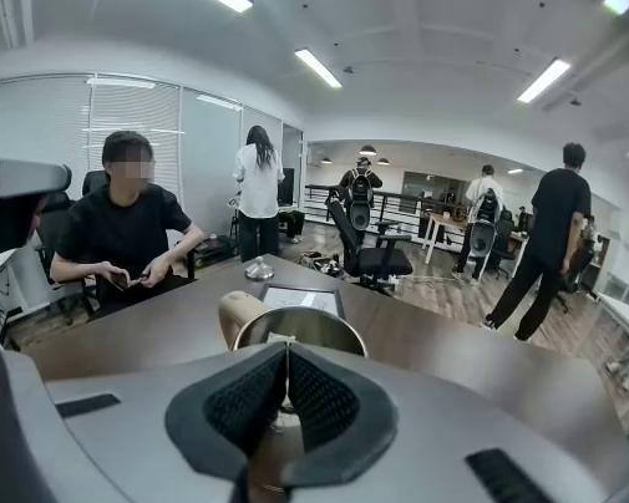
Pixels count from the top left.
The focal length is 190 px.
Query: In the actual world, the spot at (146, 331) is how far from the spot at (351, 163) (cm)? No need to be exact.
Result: 592 cm
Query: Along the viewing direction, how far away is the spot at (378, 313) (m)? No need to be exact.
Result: 0.45 m
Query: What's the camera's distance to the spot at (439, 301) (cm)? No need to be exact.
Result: 189 cm
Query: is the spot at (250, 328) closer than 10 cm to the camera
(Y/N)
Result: N
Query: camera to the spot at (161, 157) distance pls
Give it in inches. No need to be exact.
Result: 68 in
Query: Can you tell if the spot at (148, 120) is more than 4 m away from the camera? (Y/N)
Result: N
